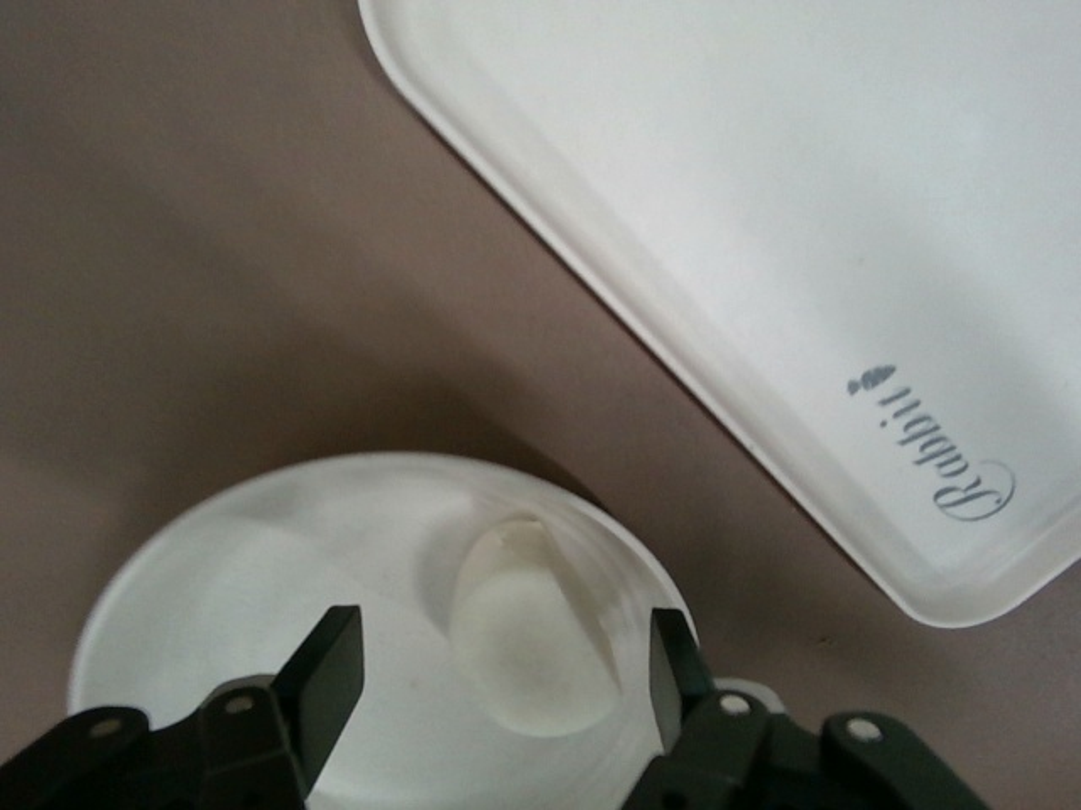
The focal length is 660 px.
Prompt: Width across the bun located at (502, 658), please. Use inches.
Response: 1.6 inches

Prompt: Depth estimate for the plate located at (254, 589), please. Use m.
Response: 0.208 metres

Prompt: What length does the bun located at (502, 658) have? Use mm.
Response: 67 millimetres

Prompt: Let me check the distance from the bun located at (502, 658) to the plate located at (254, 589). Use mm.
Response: 82 millimetres

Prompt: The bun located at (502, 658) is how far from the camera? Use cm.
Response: 20.6 centimetres

